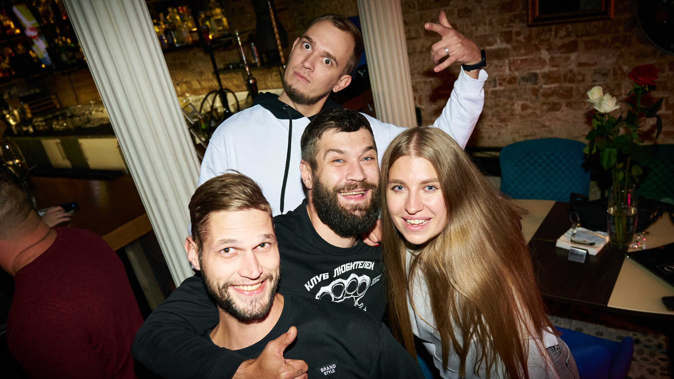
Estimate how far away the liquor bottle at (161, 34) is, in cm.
474.2
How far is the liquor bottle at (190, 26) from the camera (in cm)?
445.9
